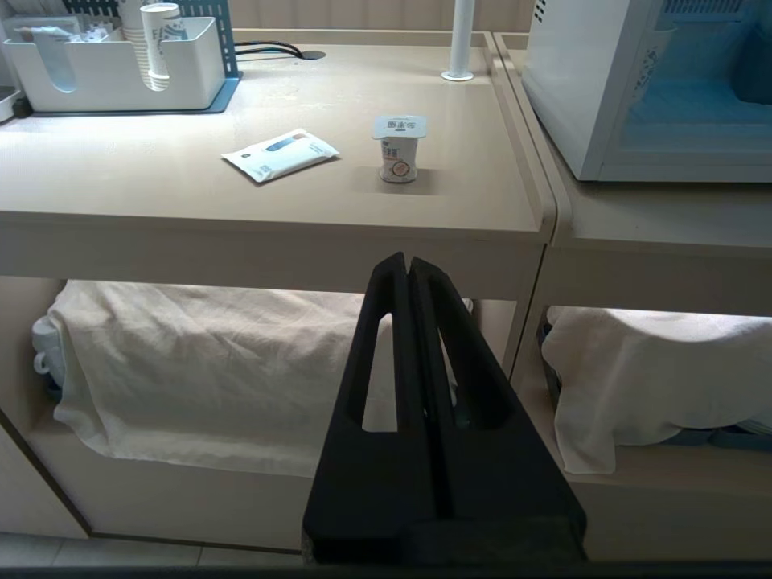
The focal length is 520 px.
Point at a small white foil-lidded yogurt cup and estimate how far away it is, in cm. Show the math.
Pixel: (399, 131)
Endpoints: (399, 116), (399, 182)
Size in pixels = 182 − 116 = 66 px
Physical size ≈ 7.6 cm
Depth = focal length × physical size / size in pixels = 520 × 7.6 / 66 = 59.9 cm
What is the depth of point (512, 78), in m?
0.849
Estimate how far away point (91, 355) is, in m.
0.916
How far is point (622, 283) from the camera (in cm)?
58.4
